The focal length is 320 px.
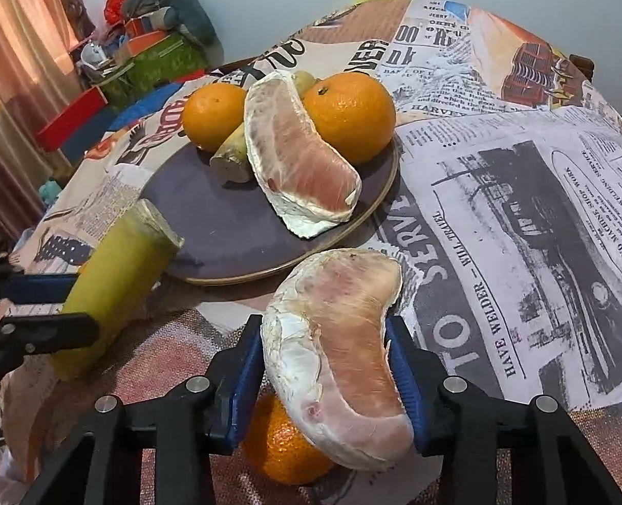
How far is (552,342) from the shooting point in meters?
0.107

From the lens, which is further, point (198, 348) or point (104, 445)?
point (198, 348)

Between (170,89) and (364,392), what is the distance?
3.799ft

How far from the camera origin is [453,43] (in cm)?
35.0

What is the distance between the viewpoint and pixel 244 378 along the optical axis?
8.3 cm

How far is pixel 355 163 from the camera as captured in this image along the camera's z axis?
0.189 metres

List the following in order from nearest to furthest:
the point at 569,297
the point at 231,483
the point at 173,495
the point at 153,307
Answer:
the point at 173,495
the point at 231,483
the point at 569,297
the point at 153,307

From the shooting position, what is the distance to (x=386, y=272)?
13.5 centimetres

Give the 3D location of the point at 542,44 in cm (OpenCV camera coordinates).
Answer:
(37.3, -33.9, 32.5)

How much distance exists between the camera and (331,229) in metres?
0.164

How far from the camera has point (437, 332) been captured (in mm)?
121

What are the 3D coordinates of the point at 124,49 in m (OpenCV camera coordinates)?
(-0.914, -0.972, 1.099)

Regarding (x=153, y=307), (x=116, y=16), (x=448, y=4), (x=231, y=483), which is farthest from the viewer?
(x=116, y=16)

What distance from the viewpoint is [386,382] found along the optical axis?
0.088m

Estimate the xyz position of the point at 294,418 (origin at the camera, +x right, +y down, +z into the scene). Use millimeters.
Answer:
(-5, 44, 75)

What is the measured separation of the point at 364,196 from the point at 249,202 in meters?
0.082

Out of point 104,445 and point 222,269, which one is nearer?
point 104,445

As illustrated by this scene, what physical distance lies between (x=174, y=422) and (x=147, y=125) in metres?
0.398

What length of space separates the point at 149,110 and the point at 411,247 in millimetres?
1029

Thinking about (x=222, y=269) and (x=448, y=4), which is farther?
(x=448, y=4)

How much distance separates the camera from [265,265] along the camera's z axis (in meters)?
0.153

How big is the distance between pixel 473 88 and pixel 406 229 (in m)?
0.208

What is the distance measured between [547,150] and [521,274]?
0.405 feet
